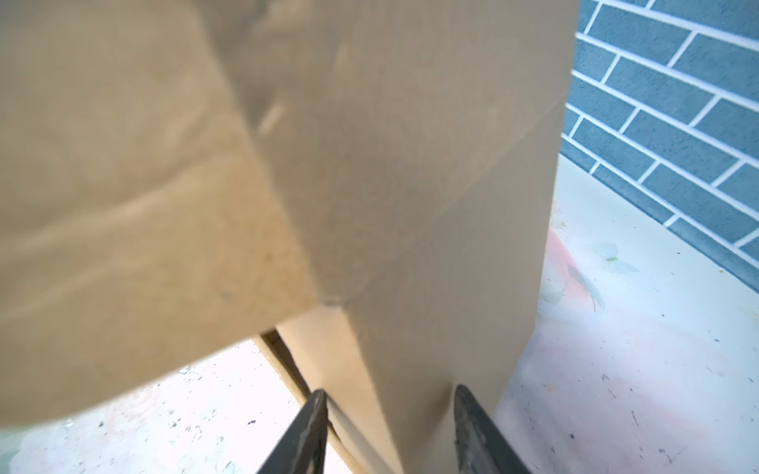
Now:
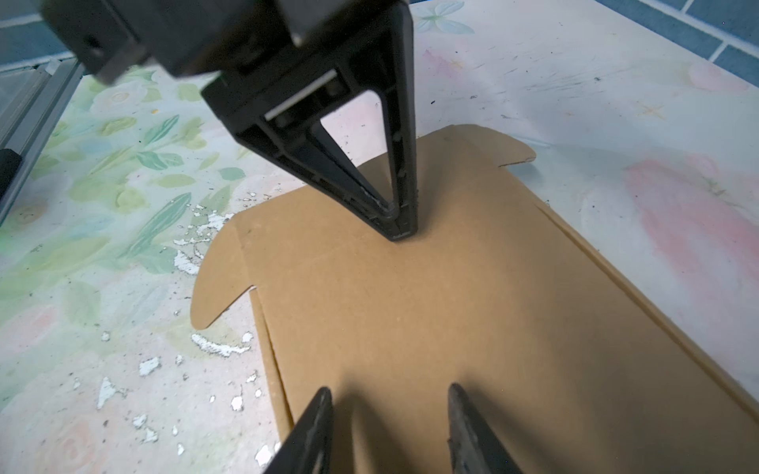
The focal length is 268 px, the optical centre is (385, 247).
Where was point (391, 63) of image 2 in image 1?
moved
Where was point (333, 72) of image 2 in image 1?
moved
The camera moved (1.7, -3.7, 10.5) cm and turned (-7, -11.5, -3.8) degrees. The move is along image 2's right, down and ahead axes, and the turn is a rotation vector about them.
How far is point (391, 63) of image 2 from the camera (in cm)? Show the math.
Match in image 1: it moved, so can't triangulate
Estimated depth ~ 7.6 cm
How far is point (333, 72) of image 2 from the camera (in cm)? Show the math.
Match in image 1: it moved, so can't triangulate
Estimated depth ~ 7.7 cm
